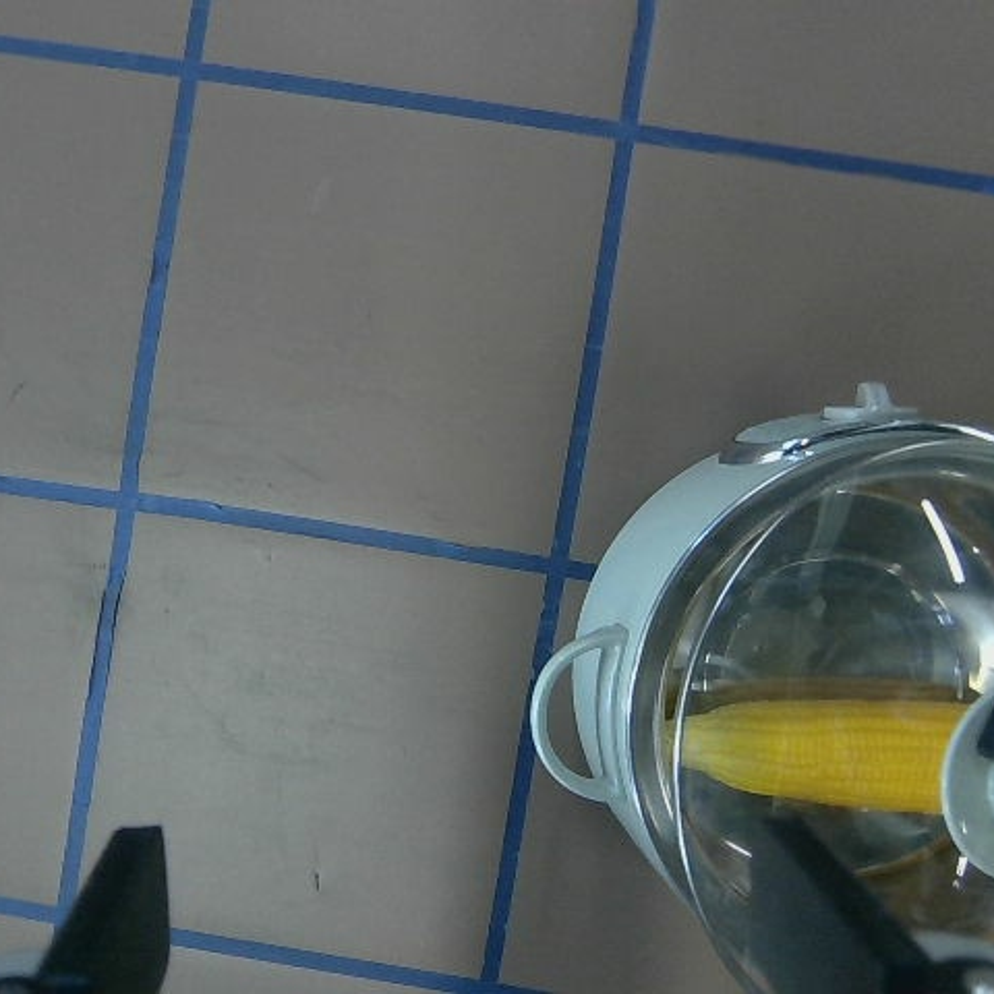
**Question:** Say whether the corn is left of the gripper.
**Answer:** No.

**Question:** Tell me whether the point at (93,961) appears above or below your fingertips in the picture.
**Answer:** The point at (93,961) appears below the fingertips in the picture.

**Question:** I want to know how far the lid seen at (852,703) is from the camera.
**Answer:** The depth at the lid seen at (852,703) is 44.8 centimeters.

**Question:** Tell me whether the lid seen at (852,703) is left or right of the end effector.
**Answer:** The lid seen at (852,703) lies to the gripper's right.

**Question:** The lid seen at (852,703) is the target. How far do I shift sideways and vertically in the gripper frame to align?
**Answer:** Aligning the claw with the lid seen at (852,703) in the end effector's frame takes 21.0 centimeters to the right and 6.8 centimeters down.

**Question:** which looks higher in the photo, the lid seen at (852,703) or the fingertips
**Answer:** In the photo, the lid seen at (852,703) appears higher than the fingertips.

